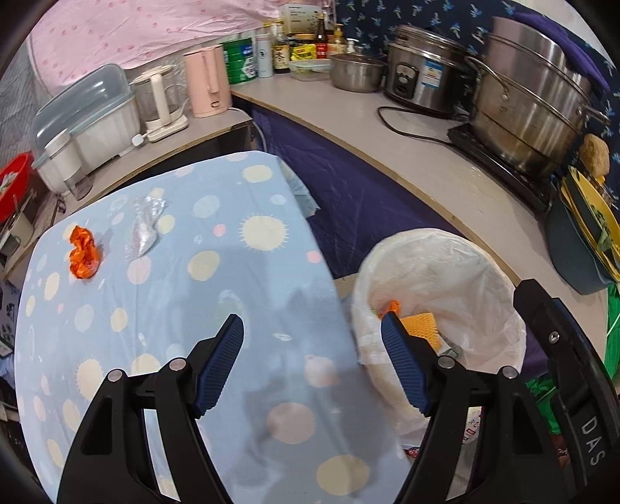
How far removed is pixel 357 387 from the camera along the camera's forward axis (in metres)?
0.217

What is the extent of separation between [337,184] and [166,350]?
1.818 feet

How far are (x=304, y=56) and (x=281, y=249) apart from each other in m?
0.872

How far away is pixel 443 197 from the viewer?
0.330m

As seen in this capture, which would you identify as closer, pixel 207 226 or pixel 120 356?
pixel 120 356

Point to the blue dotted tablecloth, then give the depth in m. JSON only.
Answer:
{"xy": [217, 294], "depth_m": 0.265}

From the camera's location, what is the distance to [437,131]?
0.486m

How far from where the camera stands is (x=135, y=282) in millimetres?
264

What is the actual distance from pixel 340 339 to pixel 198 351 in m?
0.193

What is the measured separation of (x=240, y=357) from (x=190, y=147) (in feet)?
1.880

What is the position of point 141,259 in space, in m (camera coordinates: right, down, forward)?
(-0.247, 0.011, 0.285)

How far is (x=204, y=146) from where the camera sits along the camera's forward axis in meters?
0.580

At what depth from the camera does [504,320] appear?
246 millimetres

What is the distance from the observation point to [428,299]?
0.394 meters

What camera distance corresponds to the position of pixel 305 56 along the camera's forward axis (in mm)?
715

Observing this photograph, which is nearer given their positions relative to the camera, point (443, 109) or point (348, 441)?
point (348, 441)

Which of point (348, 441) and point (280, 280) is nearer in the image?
point (348, 441)

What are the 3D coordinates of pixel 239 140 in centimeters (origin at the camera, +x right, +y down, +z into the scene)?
(-21.6, -33.6, 64.6)
